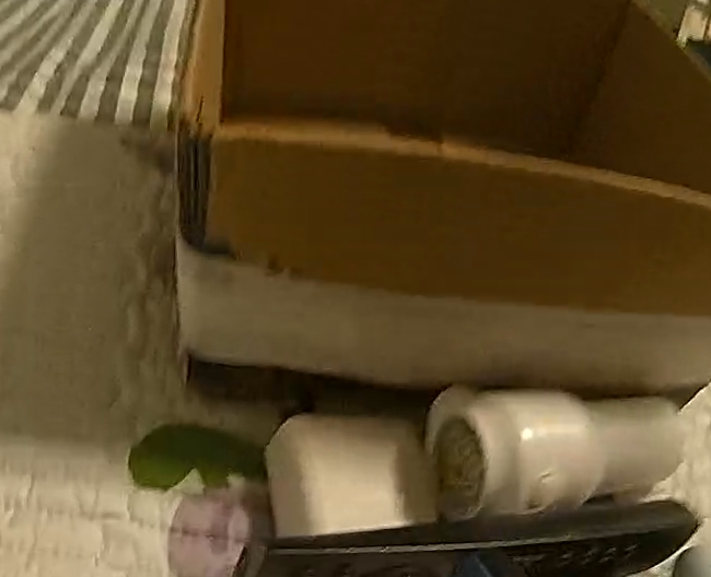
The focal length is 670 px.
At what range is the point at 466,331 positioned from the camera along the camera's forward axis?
19.4 cm

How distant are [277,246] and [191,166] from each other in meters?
0.029

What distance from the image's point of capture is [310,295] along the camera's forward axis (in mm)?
178

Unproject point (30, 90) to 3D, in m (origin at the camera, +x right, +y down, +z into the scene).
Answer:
(-0.167, -0.111, 0.320)

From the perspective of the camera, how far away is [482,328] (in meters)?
0.194

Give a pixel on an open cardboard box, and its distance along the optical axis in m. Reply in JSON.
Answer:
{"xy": [484, 226], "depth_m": 0.167}

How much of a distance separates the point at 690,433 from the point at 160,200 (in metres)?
0.253

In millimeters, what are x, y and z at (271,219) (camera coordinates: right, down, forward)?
(-20, -16, 159)

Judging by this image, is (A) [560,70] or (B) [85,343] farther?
(A) [560,70]

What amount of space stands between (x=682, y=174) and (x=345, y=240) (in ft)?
0.676

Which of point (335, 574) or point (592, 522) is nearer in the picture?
point (335, 574)

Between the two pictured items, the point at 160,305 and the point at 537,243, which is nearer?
the point at 537,243

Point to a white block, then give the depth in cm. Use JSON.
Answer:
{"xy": [347, 472], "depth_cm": 19.7}

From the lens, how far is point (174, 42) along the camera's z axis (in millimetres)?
401

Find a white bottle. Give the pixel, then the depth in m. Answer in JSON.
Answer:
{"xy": [560, 450], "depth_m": 0.193}

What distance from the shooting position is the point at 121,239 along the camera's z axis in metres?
0.261

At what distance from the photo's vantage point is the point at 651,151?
312 mm

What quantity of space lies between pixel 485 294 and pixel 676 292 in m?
0.067

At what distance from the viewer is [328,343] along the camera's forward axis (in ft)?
0.634

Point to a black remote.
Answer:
[454, 546]

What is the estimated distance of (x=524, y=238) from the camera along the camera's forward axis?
17.1cm
